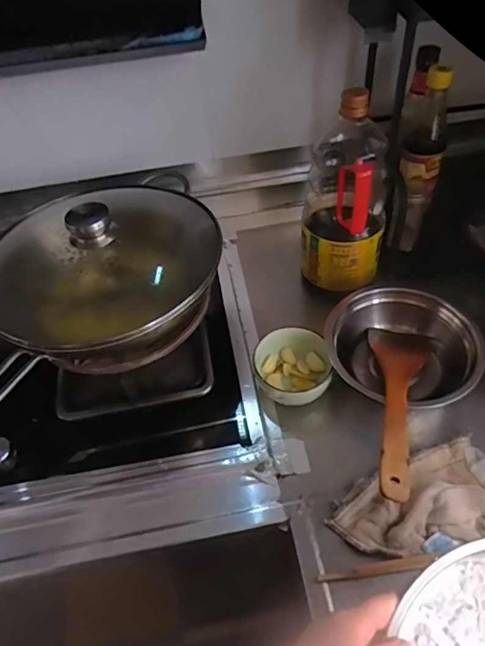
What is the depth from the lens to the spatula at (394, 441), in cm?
54.0
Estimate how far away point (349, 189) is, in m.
0.602
